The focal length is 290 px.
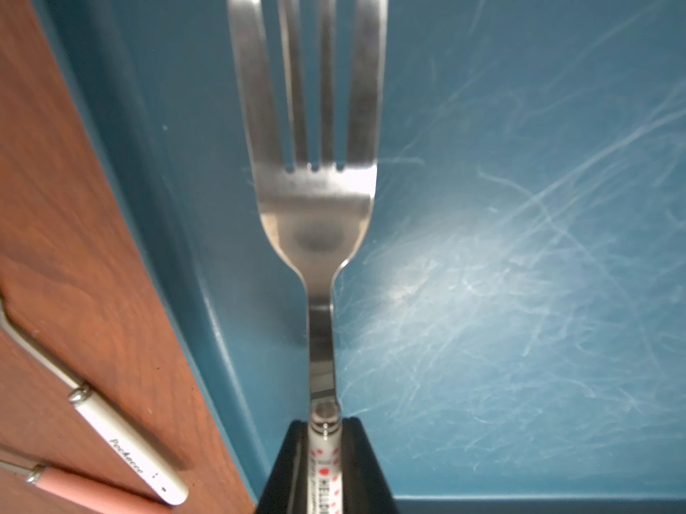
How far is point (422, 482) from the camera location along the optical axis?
158 mm

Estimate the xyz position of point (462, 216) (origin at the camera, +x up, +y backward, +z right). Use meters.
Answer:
(0.011, -0.089, 0.036)

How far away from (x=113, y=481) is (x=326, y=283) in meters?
0.213

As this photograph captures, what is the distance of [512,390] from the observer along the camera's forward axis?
4.87 inches

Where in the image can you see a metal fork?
[314,200]

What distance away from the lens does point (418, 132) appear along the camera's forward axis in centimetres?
7.8

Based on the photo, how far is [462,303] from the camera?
104 millimetres

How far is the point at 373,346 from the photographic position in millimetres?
113

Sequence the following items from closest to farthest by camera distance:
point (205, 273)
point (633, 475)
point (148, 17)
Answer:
point (148, 17) < point (205, 273) < point (633, 475)

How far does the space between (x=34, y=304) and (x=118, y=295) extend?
0.125 feet

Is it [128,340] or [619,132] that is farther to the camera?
[128,340]

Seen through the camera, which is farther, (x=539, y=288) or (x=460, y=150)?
(x=539, y=288)

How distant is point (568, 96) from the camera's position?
0.243ft

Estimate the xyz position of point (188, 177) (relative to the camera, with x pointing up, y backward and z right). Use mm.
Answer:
(22, -84, -46)

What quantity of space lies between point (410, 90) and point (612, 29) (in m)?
0.045

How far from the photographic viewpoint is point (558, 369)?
11.7 cm

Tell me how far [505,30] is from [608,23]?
0.022m

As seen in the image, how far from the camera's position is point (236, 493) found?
0.584ft
